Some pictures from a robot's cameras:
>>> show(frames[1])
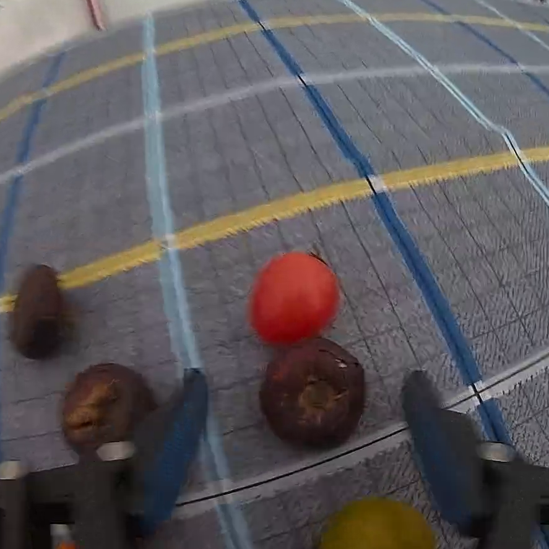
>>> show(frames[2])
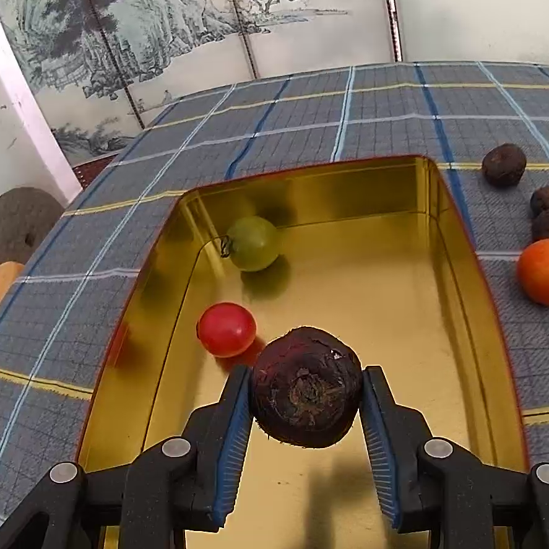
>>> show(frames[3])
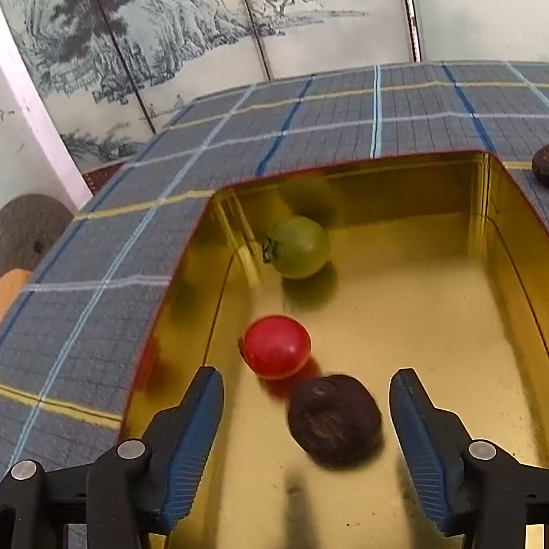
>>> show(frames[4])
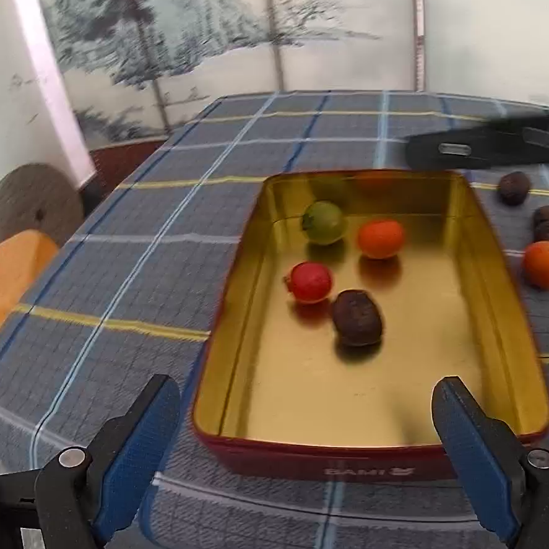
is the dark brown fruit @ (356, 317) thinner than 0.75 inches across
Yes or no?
no

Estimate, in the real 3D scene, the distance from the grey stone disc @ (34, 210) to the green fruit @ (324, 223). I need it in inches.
The green fruit @ (324, 223) lies at a distance from the grey stone disc @ (34, 210) of about 58.6 inches.

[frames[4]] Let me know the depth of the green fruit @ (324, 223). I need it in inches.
Relative to the camera, the green fruit @ (324, 223) sits at a depth of 11.8 inches.

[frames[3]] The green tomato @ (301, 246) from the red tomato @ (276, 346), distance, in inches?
The actual distance between the green tomato @ (301, 246) and the red tomato @ (276, 346) is close to 2.5 inches.

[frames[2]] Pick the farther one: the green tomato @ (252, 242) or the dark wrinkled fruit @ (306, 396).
Out of the green tomato @ (252, 242) and the dark wrinkled fruit @ (306, 396), the one further from the camera is the green tomato.

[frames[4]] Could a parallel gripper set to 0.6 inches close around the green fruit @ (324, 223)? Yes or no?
no

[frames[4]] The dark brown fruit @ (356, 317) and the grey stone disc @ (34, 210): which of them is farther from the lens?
Of the dark brown fruit @ (356, 317) and the grey stone disc @ (34, 210), the one sitting further away is the grey stone disc.

